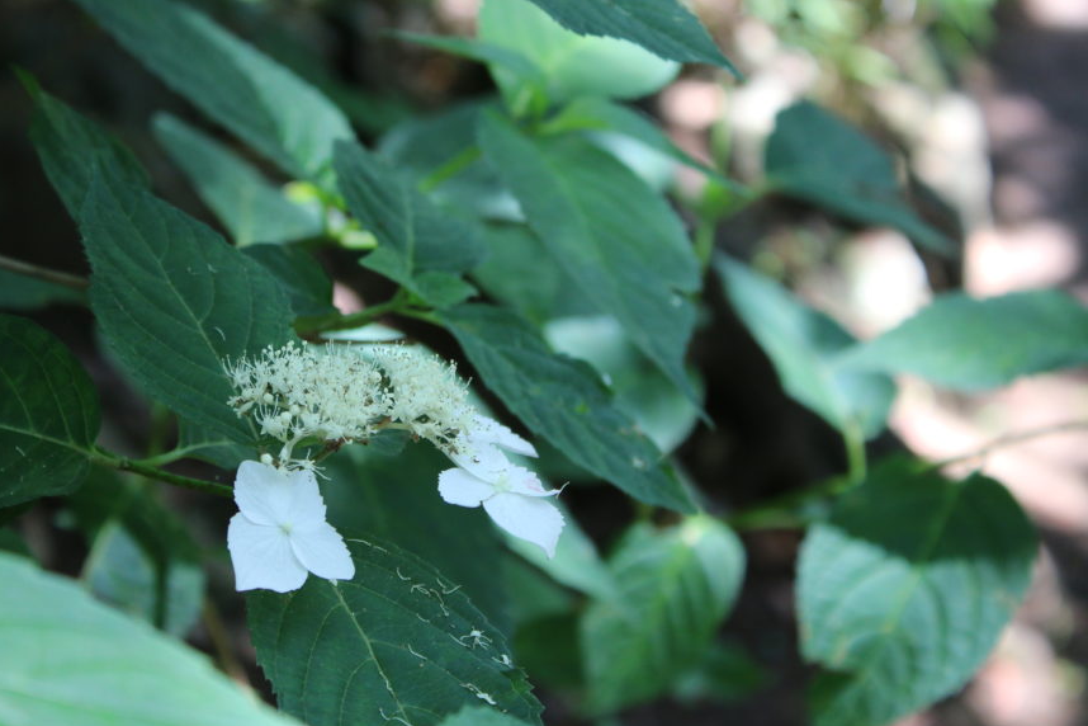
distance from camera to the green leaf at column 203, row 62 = 52.5 centimetres
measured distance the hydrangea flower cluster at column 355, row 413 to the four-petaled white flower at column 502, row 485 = 3.6 centimetres
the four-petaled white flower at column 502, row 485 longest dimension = 3.0 centimetres
